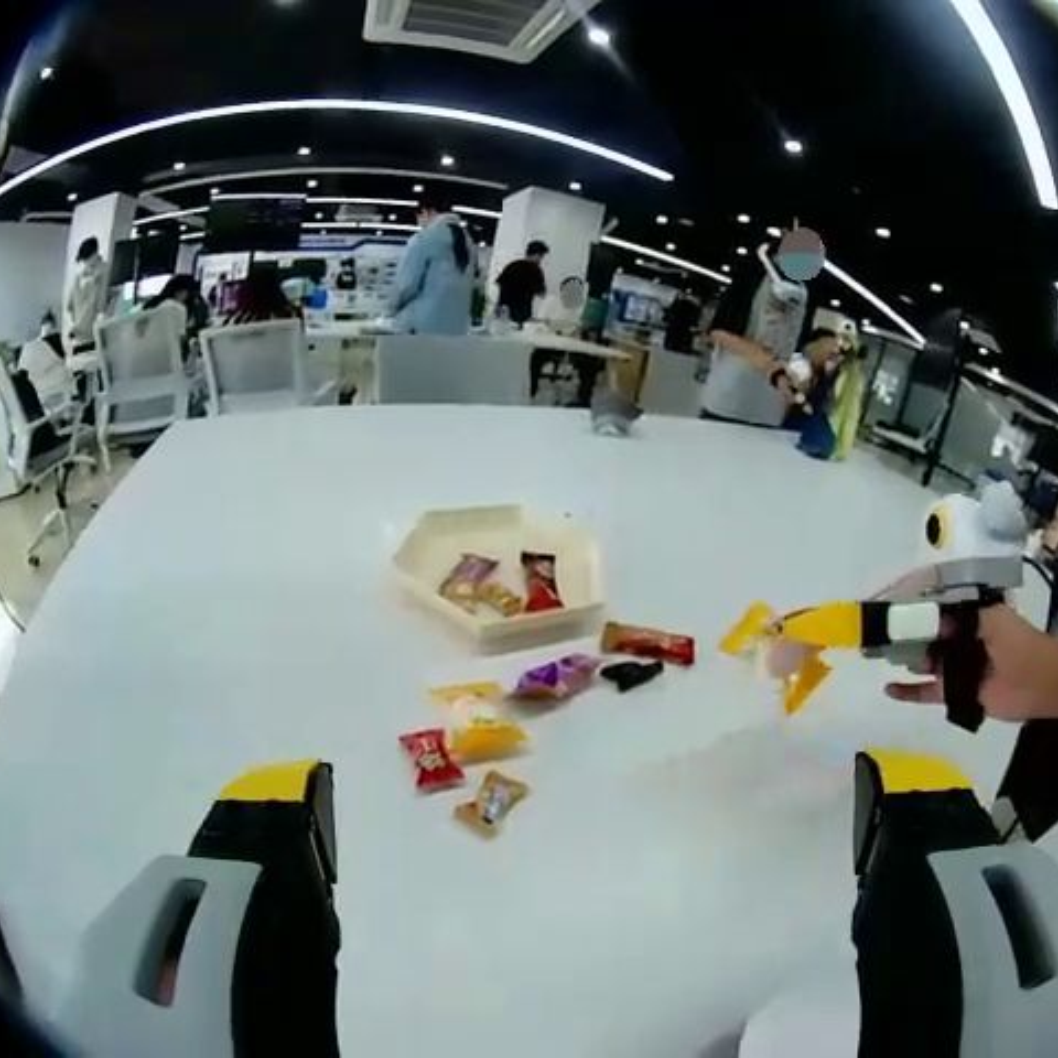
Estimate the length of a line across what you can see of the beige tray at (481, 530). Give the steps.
Real size ~ 19.1 cm
Edge pixels: (401, 585), (599, 571)
Apparent size = sqrt((599 - 401)**2 + (585 - 571)**2) = 198 px
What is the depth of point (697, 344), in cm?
506.0
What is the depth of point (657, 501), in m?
0.730
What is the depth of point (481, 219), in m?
5.295
